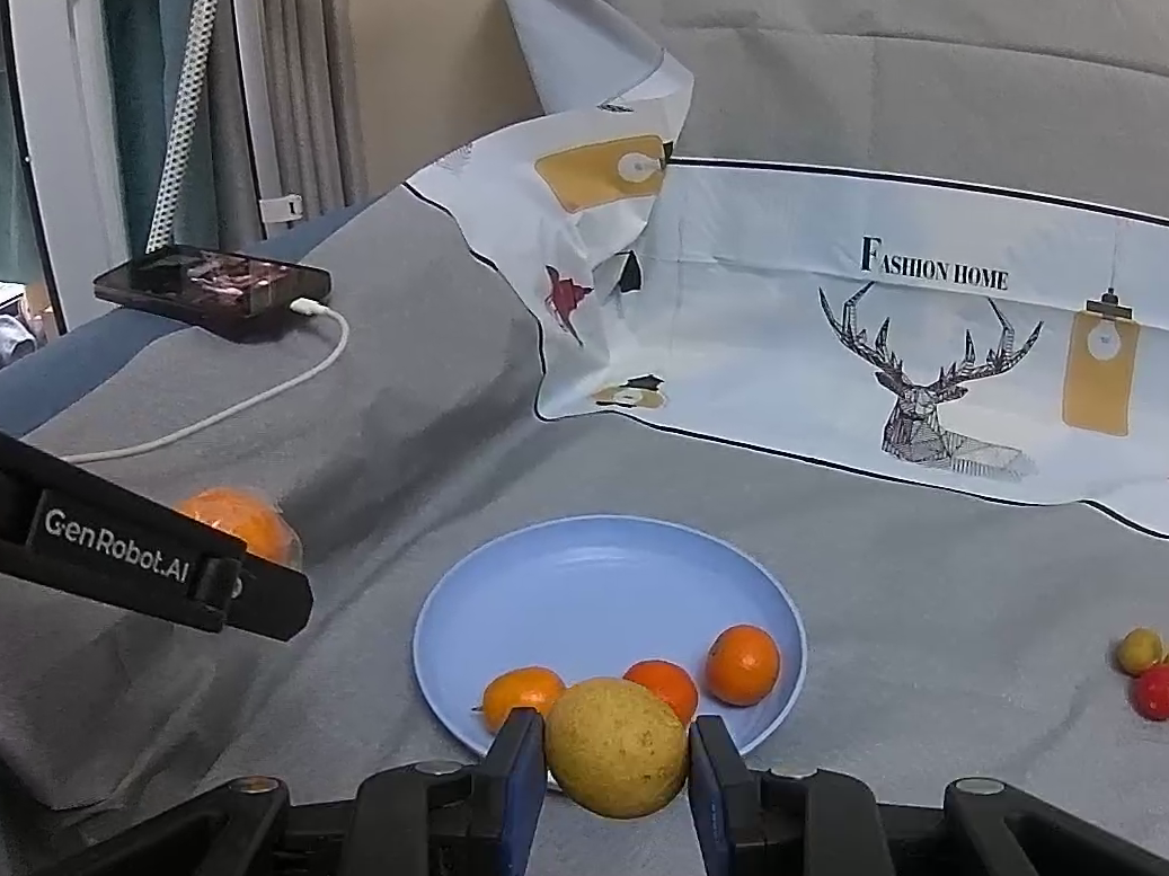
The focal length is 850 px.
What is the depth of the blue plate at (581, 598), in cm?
43.5
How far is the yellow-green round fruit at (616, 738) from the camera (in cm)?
14.2
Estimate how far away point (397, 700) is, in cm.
40.3
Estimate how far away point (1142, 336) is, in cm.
58.9
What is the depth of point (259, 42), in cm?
72.7
